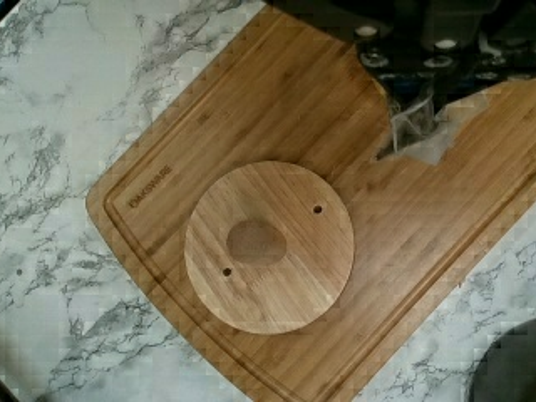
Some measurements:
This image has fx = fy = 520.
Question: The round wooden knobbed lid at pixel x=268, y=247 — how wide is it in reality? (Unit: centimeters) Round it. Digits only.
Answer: 14

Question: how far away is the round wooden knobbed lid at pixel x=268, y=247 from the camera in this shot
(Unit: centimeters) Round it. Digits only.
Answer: 37

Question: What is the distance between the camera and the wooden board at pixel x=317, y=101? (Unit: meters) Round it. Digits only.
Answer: 0.46

